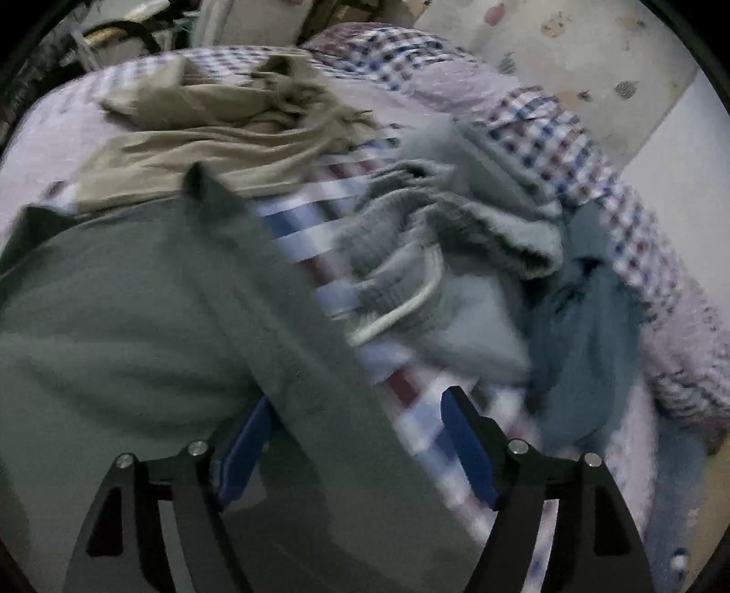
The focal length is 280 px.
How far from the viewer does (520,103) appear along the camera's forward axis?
1.331ft

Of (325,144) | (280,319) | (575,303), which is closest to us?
(280,319)

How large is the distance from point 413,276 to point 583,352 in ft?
0.512

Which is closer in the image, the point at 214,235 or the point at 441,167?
the point at 214,235

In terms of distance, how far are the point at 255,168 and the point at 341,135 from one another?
12.8 centimetres

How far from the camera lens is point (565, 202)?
44.8cm

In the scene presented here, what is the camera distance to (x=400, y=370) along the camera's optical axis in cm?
17.5

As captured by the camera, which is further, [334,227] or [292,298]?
[334,227]

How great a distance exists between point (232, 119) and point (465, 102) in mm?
523

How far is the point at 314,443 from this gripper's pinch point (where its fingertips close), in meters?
0.033

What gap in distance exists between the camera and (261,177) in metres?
0.204

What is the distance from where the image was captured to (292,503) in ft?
0.351

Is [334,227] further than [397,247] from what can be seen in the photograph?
Yes

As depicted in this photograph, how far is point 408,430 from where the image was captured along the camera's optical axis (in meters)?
0.154

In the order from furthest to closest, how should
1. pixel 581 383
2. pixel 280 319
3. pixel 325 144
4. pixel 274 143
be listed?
1. pixel 325 144
2. pixel 274 143
3. pixel 581 383
4. pixel 280 319

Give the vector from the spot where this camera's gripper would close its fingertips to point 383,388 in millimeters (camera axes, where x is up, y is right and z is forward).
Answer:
(-6, 13, 34)

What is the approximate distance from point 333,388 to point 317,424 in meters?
0.018

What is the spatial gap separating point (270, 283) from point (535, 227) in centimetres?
20.0

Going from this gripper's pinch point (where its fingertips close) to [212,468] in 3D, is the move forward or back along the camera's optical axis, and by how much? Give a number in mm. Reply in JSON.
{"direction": "back", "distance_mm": 65}

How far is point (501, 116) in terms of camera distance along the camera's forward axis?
0.435 metres

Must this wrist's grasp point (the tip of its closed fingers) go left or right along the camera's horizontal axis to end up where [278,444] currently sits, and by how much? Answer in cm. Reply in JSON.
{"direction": "left", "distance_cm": 3.9}

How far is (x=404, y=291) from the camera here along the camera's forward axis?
163 millimetres

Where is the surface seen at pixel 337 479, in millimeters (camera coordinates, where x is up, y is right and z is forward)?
(-78, -11, 119)

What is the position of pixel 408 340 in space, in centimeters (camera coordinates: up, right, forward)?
(-1.5, 3.2, 18.3)

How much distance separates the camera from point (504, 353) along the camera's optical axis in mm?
190

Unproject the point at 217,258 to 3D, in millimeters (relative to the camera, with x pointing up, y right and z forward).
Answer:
(32, -79, 139)

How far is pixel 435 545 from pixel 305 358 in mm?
134
